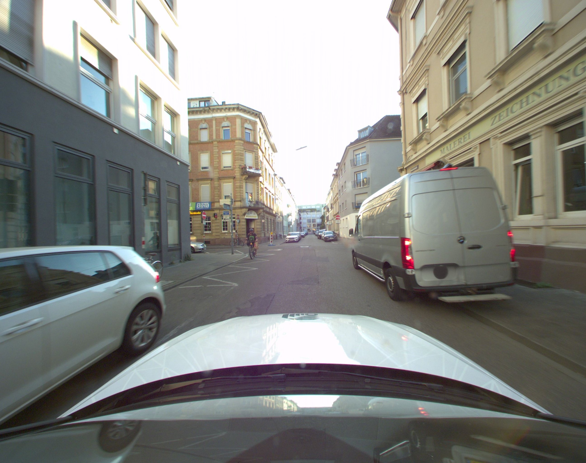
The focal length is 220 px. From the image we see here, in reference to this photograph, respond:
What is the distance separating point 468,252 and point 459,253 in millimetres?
148

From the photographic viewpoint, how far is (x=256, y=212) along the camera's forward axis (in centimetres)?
2785

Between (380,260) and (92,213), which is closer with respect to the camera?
(380,260)

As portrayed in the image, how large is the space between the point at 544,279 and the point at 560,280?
305 mm

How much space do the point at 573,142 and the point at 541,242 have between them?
2.18 meters

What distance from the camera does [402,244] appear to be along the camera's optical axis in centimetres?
412

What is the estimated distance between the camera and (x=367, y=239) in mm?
6436

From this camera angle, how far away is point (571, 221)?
14.9 ft

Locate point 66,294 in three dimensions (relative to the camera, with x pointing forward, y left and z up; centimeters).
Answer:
(204, 215, -59)

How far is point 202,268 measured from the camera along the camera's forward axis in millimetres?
9386

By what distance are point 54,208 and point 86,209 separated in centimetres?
133

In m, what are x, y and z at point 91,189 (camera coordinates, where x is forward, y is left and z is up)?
(6.68, 6.25, 1.24)

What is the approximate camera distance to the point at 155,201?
974 centimetres

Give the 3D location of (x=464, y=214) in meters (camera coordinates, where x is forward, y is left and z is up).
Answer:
(3.94, -3.01, 0.28)

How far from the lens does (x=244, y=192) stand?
2675 centimetres

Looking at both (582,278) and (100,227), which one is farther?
(100,227)

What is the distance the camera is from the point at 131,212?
810 cm

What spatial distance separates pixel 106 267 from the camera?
2602 millimetres

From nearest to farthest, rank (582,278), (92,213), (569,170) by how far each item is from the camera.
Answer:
(582,278) < (569,170) < (92,213)

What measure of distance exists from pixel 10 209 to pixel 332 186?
4740cm

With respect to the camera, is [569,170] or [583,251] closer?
[583,251]

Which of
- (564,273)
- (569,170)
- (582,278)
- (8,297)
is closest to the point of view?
(8,297)

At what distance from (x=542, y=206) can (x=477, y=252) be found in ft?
9.71
